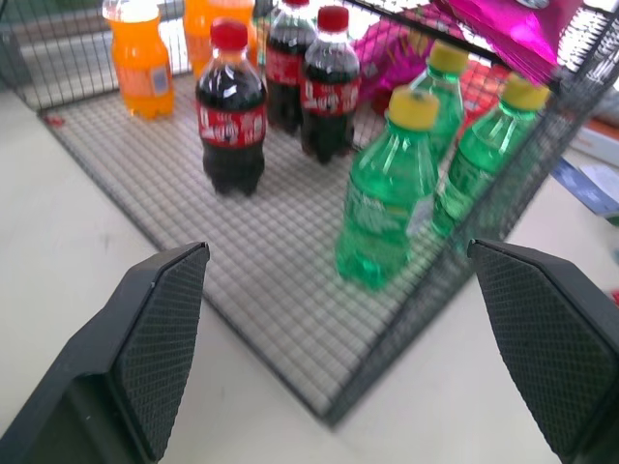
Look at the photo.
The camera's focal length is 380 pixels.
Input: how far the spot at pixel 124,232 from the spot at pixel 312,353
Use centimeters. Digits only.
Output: 20.1
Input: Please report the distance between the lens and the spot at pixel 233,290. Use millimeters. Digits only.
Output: 310
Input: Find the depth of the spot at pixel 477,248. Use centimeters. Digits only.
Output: 9.8
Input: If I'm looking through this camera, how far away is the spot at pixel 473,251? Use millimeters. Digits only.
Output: 101
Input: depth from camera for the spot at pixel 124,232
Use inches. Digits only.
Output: 13.4
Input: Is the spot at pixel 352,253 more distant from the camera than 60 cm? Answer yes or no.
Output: no
